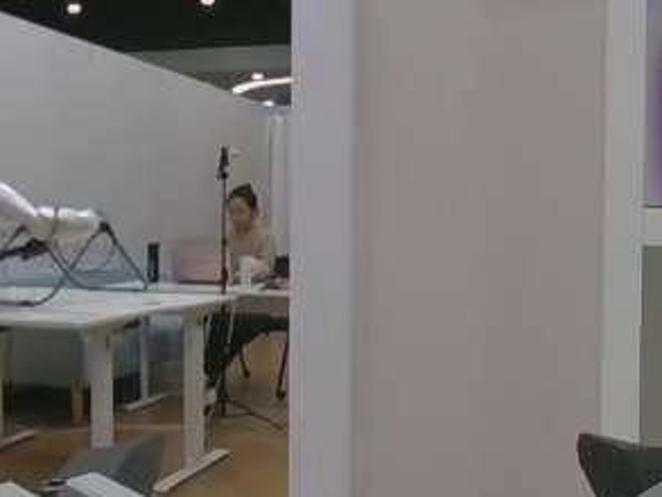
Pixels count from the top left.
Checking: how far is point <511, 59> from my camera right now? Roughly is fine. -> Close to 67cm.
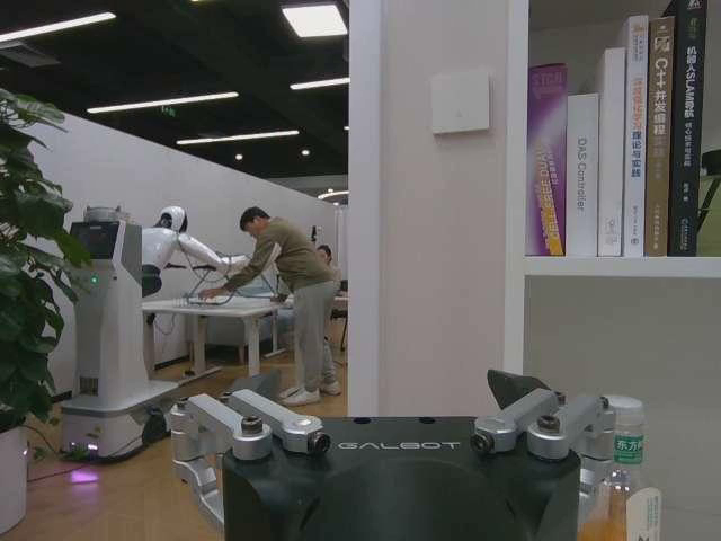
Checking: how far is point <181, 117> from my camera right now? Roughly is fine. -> Close to 706cm.
